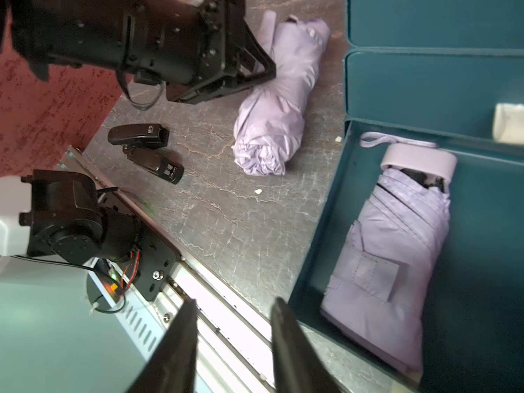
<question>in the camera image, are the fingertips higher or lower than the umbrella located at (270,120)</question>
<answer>lower</answer>
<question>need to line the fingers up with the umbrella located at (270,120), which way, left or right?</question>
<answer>right</answer>
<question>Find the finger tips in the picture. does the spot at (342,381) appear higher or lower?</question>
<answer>lower</answer>
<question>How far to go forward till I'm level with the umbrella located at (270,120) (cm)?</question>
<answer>~18.4 cm</answer>
